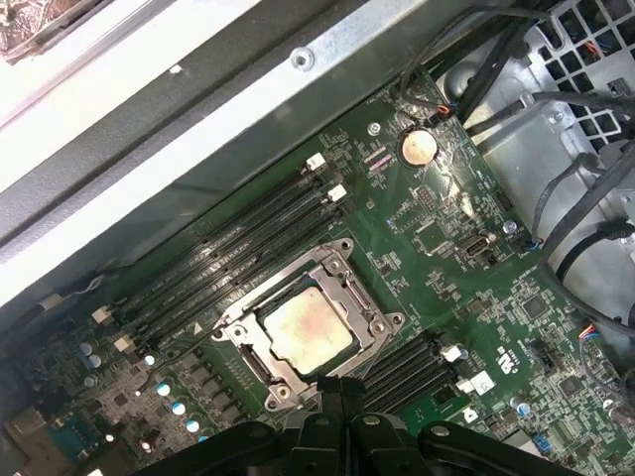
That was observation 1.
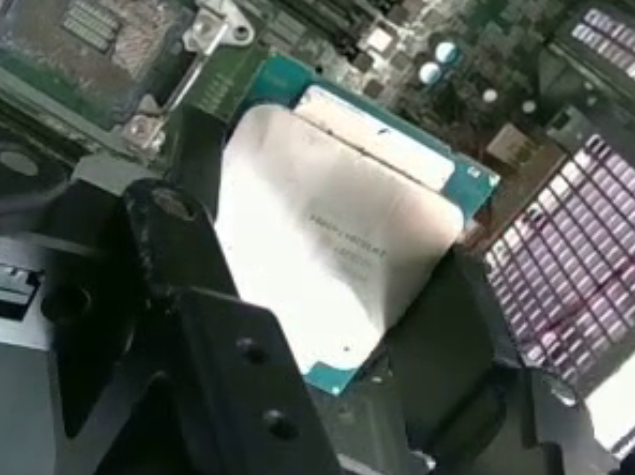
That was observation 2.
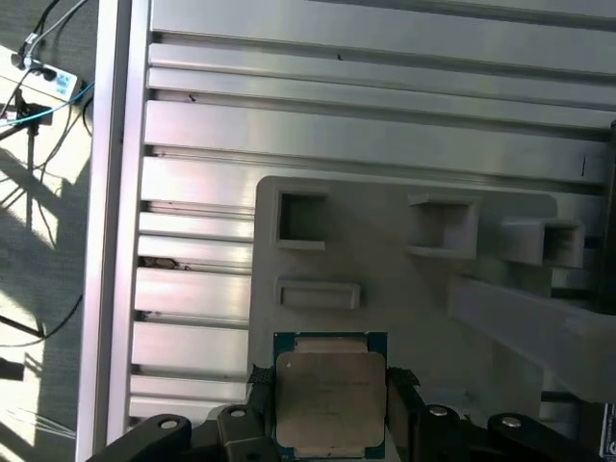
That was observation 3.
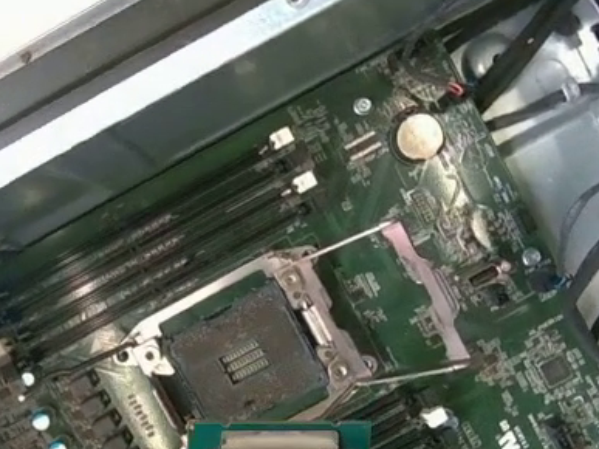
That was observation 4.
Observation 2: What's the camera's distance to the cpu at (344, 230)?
14.9 cm

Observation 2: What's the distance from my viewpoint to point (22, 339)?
10.6 cm

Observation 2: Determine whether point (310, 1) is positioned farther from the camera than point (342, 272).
yes

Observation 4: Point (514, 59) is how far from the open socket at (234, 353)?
18.4 cm

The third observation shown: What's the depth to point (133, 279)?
27.2 cm

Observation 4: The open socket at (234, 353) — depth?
27.0 cm

